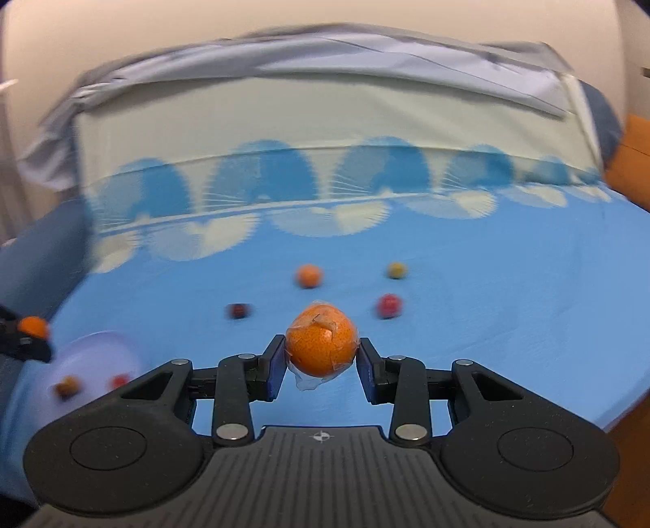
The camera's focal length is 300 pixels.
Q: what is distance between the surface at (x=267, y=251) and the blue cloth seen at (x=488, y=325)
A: Around 0.407 m.
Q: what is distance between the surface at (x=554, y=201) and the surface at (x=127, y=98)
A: Around 1.180 m.
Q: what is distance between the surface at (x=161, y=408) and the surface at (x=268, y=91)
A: Around 0.721 m.
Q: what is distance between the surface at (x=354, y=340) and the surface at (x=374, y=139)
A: Around 0.669 m.
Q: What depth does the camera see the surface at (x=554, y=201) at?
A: Around 0.666 m.
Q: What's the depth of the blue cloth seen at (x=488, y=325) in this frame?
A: Around 0.357 m.
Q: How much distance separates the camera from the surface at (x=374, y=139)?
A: Around 0.687 m.
